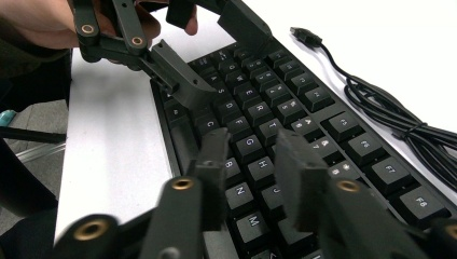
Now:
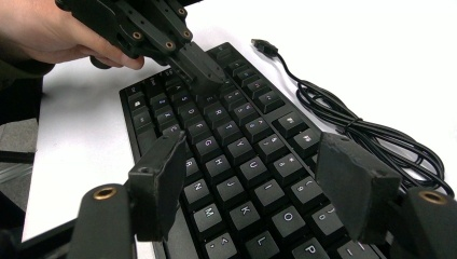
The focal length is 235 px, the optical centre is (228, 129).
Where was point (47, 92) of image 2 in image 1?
[76, 77]
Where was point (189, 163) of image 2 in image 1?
[229, 163]
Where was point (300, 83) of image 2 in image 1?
[349, 79]
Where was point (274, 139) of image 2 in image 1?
[325, 143]
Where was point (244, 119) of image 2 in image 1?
[289, 117]
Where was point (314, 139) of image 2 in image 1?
[373, 146]
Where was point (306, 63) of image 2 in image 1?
[354, 55]
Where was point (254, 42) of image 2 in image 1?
[294, 31]
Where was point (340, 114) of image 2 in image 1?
[398, 117]
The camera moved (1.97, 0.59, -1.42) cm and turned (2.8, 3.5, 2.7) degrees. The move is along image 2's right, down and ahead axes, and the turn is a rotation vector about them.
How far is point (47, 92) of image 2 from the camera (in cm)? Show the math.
Same point in image 1: (76, 77)
Lens distortion: small
Corrected for the turn = (76, 77) rotated by (-2.8, -3.5, -2.7) degrees = (54, 95)
Disparity in x = 54 - 47 = 7 px, too small to triangulate
Estimated depth ~ 29.1 cm
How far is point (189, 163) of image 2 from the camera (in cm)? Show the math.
Same point in image 1: (229, 163)
Lens distortion: small
Corrected for the turn = (229, 163) rotated by (-2.8, -3.5, -2.7) degrees = (216, 175)
Disparity in x = 216 - 189 = 27 px
Pixels from centre = 216 - 228 = -12 px
Depth = (focal length * move right - pixels from centre * move ahead) / disparity = (235 * 1.97 - (-12) * (-1.42)) / 27 = (462.95 - 17.04) / 27 = 445.91 / 27 = 16.5 cm
